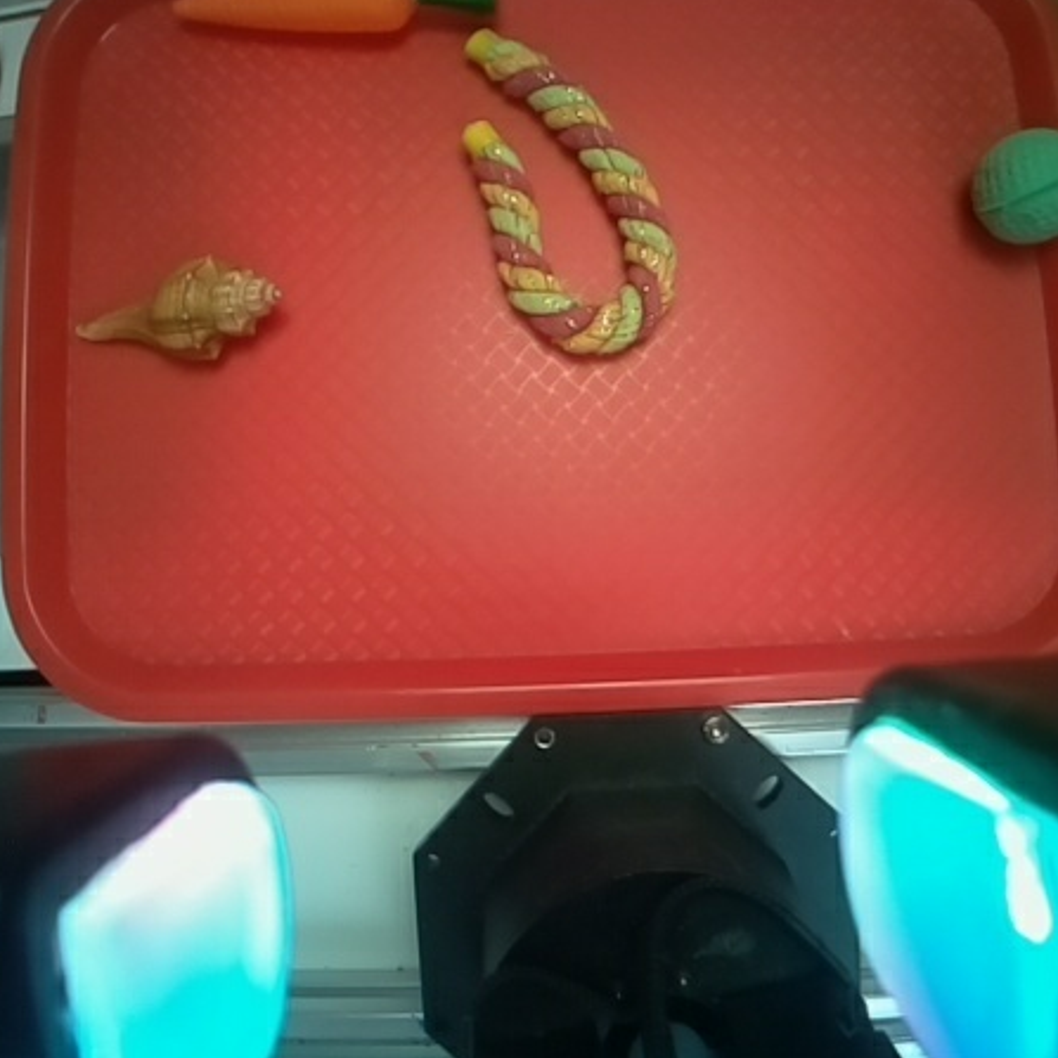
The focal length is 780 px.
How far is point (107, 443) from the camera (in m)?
0.278
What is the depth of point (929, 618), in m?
0.278
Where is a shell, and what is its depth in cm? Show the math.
Position in the image: (195, 308)
Endpoints: (162, 285), (206, 361)
Size in pixels = sqrt((206 - 162)**2 + (361 - 285)**2) = 88 px
Physical size ~ 2.8 cm
Distance = focal length * physical size / size in pixels = 780 * 2.8 / 88 = 24.8 cm
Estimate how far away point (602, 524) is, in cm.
27.8
